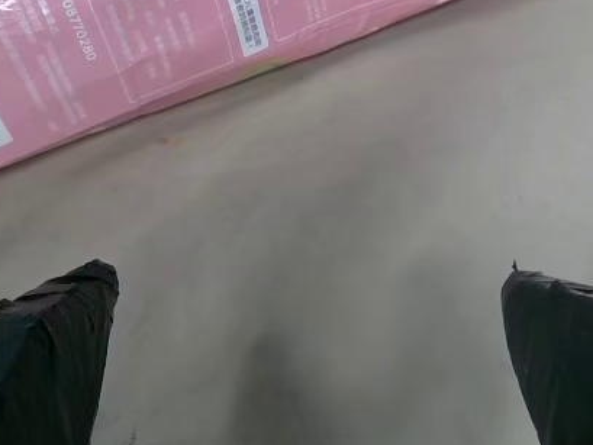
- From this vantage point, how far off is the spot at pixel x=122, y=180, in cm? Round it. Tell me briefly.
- The depth of the spot at pixel x=122, y=180 is 17 centimeters.
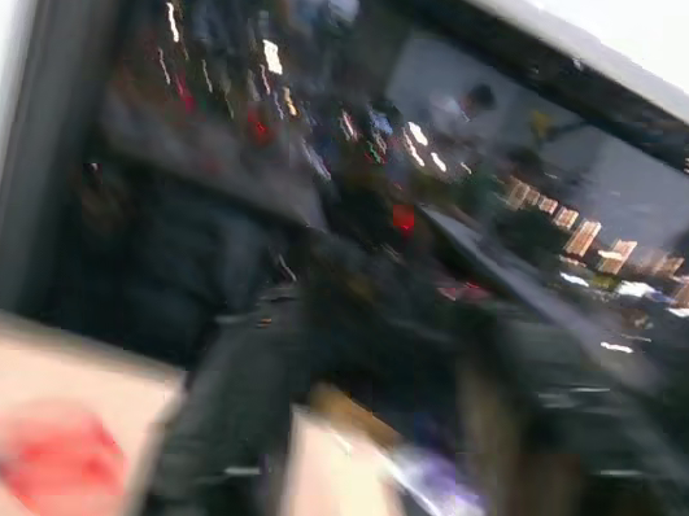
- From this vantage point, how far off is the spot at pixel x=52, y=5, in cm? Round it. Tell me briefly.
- The depth of the spot at pixel x=52, y=5 is 59 centimeters.
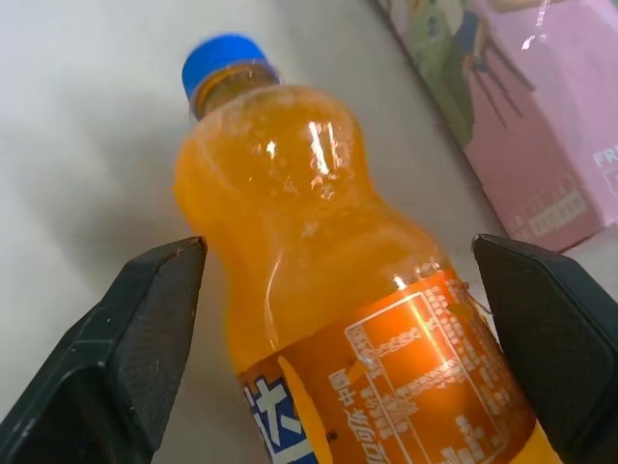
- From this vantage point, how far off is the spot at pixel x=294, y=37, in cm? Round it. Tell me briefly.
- The depth of the spot at pixel x=294, y=37 is 16 centimeters.
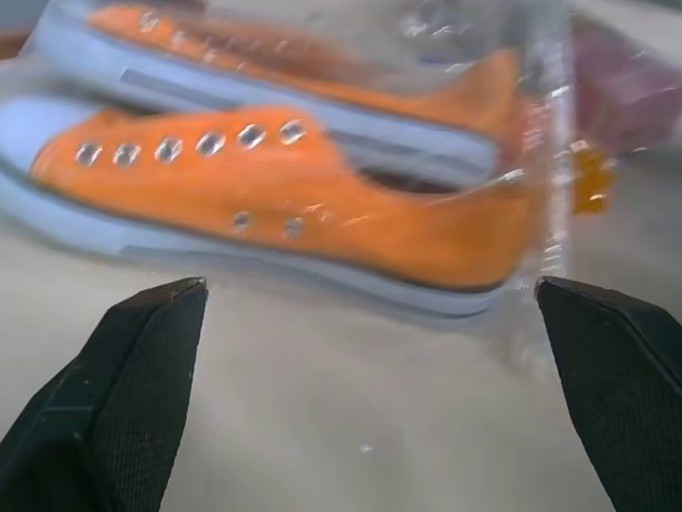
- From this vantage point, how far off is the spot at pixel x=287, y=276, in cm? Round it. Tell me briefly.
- The depth of the spot at pixel x=287, y=276 is 22 centimeters.
